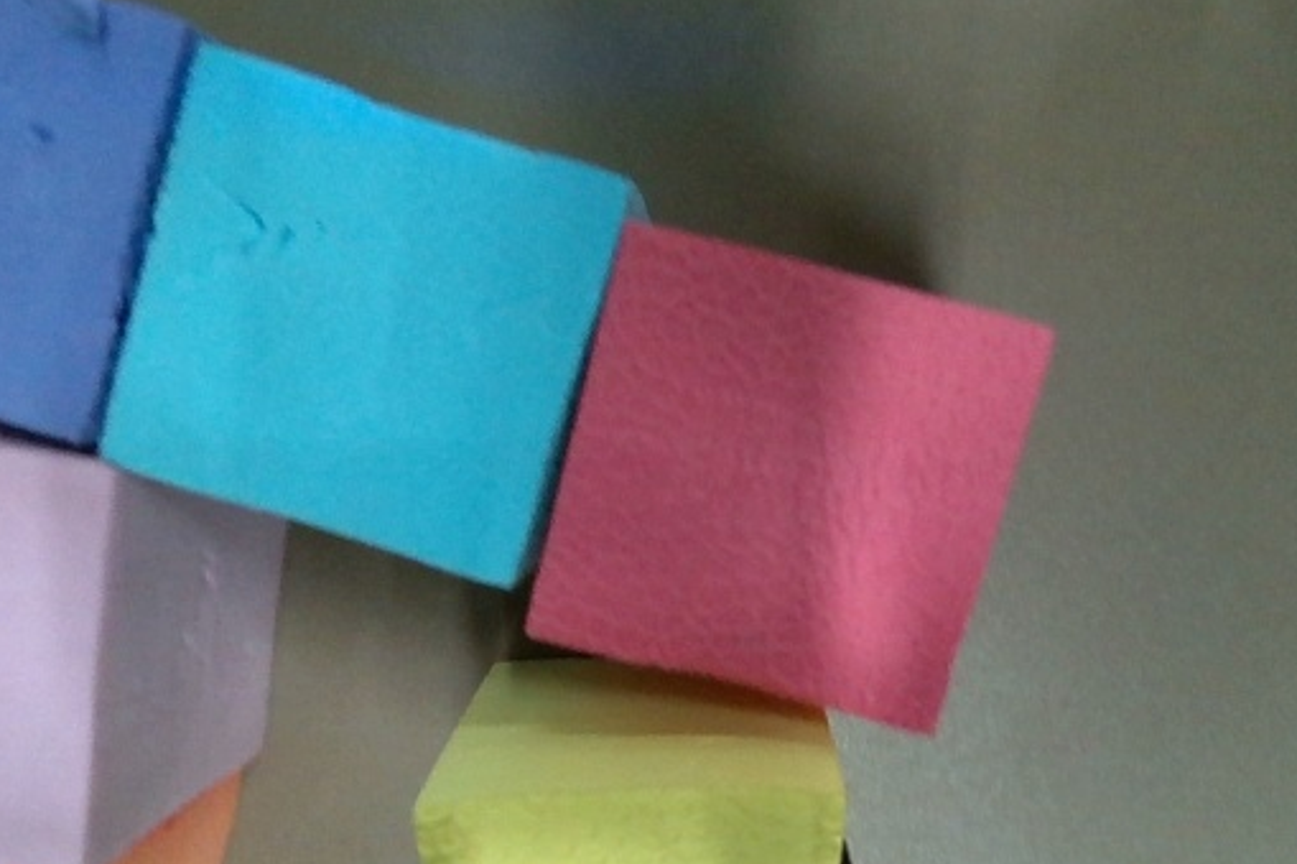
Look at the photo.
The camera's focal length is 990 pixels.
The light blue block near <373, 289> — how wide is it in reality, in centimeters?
It measures about 6.1 cm.

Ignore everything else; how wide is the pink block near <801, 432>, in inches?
It's about 2.3 in across.

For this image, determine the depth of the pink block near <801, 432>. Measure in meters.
About 0.134 m from the camera.

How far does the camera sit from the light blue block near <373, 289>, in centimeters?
Close to 13.3 cm.

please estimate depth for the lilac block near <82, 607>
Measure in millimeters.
It's 139 mm away.

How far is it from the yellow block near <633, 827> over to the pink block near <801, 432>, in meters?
Best guess: 0.056 m.

